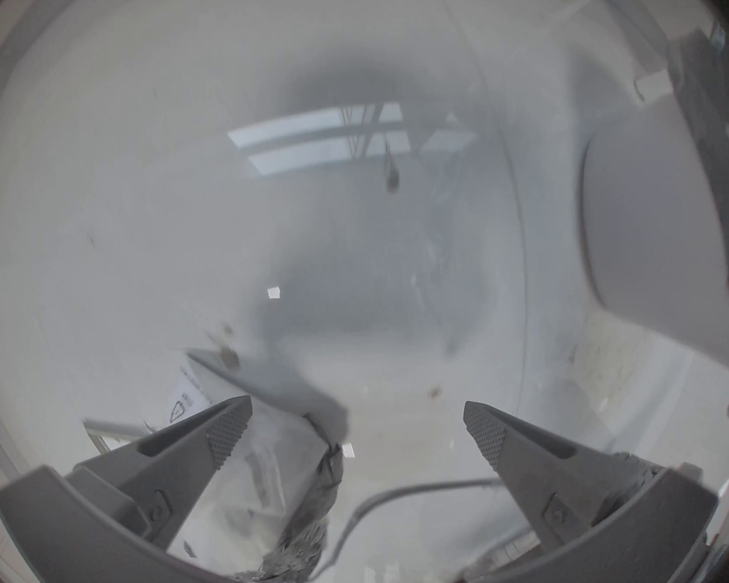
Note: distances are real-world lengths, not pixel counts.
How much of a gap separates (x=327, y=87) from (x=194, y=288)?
14.4cm

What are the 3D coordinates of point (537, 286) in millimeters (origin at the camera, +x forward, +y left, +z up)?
(136, -121, 3)

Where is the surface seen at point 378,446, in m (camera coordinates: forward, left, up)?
(0.140, -0.011, -0.109)

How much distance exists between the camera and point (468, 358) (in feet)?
0.44

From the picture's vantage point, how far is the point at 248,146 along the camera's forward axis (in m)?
0.11

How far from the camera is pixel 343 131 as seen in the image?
111mm

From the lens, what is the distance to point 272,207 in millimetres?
112

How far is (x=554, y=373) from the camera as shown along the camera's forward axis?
0.488ft

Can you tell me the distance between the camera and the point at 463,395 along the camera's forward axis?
5.48 inches

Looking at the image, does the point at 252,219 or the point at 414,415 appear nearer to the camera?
the point at 252,219

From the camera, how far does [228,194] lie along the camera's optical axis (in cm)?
10.9

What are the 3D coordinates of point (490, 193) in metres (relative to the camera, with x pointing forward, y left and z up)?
(0.124, -0.078, 0.060)

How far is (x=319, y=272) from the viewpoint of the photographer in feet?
0.39

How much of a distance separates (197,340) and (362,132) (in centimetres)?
15.7

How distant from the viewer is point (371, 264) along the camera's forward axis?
122 millimetres

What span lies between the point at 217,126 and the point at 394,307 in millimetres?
152

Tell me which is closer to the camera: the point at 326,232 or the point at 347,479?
the point at 326,232

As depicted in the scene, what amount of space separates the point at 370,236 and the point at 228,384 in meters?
0.12

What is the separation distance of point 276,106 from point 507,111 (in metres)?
0.15

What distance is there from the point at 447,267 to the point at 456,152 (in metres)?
0.07
